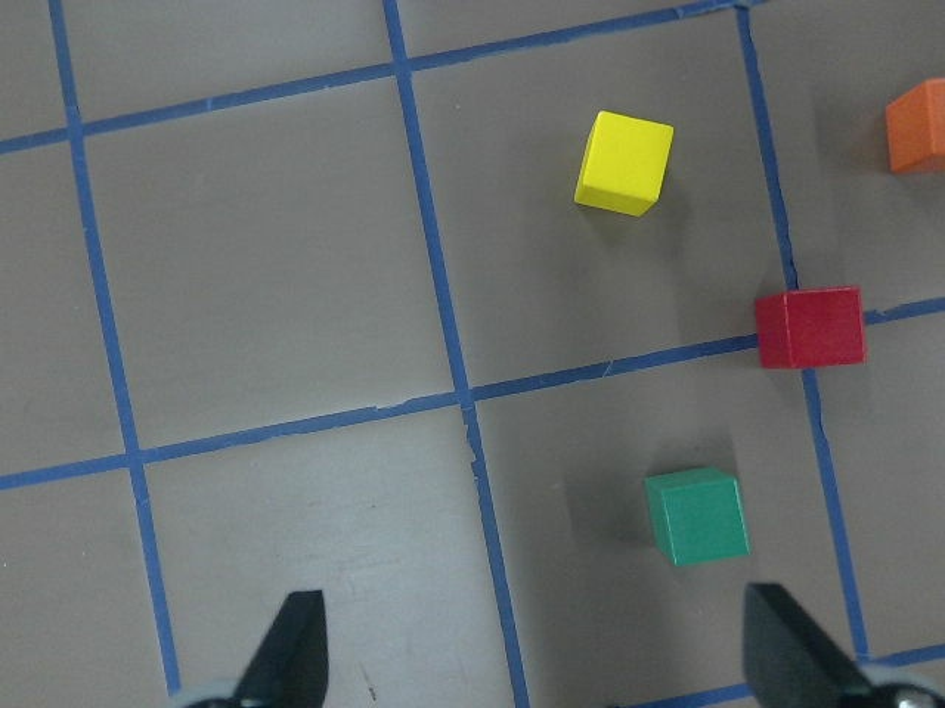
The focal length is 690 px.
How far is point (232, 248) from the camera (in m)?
0.479
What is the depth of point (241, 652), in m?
0.485
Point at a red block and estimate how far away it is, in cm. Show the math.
Pixel: (808, 328)
Edge pixels: (807, 289), (814, 366)
Span in pixels = √((814 - 807)² + (366 - 289)²) = 77 px
Actual span ≈ 4.9 cm
Depth = focal length · actual span / span in pixels = 690 · 4.9 / 77 = 43.9 cm
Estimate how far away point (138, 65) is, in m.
0.473
